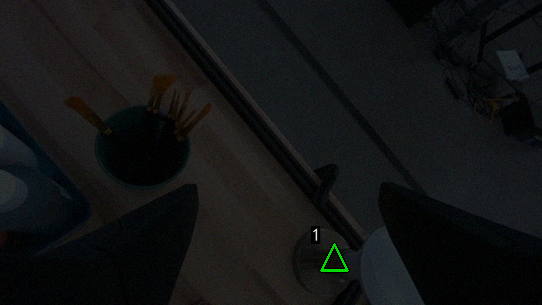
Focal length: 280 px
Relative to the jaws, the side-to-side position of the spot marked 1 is 7.9 centimetres to the right.
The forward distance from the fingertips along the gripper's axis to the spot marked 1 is 21.1 centimetres.
